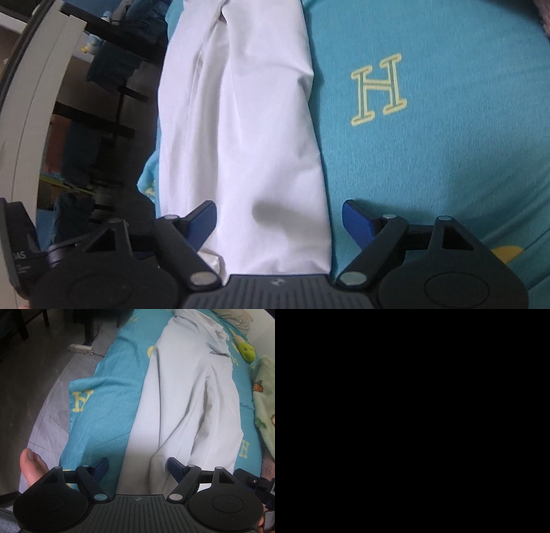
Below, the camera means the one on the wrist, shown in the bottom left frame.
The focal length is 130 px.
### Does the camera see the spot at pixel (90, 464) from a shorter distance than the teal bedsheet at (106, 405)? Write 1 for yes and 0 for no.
1

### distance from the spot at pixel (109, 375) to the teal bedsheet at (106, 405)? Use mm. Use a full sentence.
distance from the spot at pixel (109, 375) to the teal bedsheet at (106, 405) is roughly 54 millimetres

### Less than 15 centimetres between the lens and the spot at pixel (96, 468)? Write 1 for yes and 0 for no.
1

